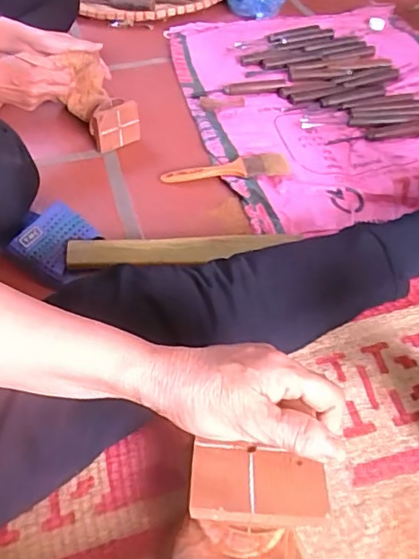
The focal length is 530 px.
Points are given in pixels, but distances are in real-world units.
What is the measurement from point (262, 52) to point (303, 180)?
1.246 feet

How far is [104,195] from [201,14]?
0.565 metres

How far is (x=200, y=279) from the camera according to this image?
0.513 m

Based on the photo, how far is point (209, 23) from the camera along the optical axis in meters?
1.030

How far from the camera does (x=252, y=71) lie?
0.932 metres

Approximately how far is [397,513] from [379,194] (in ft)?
1.251

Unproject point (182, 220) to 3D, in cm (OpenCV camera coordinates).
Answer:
(-3.8, -8.2, 72.1)

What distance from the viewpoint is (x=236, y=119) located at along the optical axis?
33.32 inches

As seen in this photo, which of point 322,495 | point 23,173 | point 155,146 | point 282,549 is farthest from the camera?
point 155,146

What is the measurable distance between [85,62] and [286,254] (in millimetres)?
494

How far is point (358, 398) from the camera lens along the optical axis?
0.552m

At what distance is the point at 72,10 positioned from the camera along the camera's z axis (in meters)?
0.912

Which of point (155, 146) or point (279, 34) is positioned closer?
point (155, 146)

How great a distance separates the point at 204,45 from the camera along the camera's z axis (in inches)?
38.91

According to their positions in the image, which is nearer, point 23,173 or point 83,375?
point 83,375

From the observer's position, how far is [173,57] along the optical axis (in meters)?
0.959

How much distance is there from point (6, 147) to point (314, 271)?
35.9cm

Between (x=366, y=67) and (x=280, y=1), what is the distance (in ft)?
0.891

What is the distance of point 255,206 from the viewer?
2.338 ft

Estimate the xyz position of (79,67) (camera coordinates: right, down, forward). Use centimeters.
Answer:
(-21.1, -34.4, 80.3)

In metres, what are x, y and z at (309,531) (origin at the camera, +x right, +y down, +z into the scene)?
(0.079, 0.202, 0.485)

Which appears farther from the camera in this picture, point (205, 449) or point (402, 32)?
point (402, 32)

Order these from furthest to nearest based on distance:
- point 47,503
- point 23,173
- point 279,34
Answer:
point 279,34, point 23,173, point 47,503
